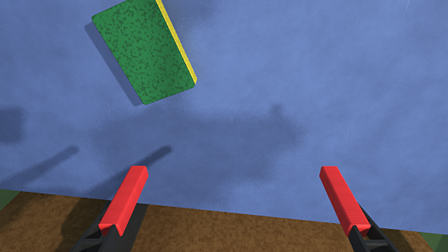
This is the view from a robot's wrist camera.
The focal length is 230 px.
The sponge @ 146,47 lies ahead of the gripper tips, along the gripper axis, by 13.0 cm.
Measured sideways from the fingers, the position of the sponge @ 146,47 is 8.6 cm to the left.
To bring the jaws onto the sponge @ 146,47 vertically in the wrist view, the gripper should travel 4.4 cm up.
